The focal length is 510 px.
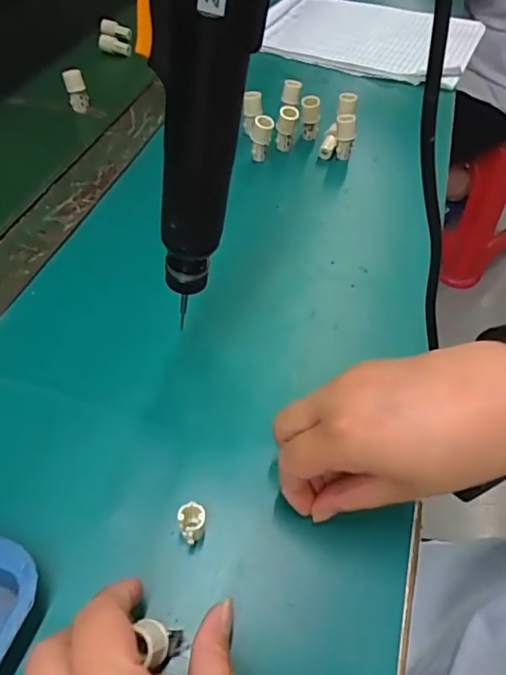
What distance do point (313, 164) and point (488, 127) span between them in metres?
0.740

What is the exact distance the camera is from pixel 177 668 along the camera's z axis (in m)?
0.241

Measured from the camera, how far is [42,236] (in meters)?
0.426

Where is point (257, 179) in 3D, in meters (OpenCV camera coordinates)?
(0.004, -0.152, 0.489)

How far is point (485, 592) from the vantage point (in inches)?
13.96

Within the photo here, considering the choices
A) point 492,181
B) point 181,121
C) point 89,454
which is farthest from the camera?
point 492,181

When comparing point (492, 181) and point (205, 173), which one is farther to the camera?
point (492, 181)

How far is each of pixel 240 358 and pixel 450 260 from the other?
1.136m

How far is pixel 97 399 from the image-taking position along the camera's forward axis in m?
0.329

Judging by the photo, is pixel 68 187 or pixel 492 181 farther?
pixel 492 181

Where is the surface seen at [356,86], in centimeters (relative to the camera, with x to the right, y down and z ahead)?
(13.1, -31.8, 64.5)

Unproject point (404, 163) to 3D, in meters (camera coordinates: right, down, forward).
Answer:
(0.189, -0.216, 0.635)

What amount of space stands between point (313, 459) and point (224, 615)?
0.272 feet

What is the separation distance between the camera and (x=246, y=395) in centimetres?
35.3

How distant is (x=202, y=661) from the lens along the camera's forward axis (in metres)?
0.211

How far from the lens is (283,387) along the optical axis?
358 mm

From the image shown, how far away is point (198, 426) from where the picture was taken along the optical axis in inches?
13.25

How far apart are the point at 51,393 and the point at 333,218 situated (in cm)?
28.1

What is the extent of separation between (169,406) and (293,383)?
88 mm

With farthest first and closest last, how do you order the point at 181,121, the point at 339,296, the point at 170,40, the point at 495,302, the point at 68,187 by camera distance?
the point at 495,302, the point at 68,187, the point at 339,296, the point at 181,121, the point at 170,40

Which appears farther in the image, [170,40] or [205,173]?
[205,173]

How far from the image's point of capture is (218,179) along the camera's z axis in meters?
0.250

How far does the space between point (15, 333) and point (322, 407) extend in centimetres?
23.1
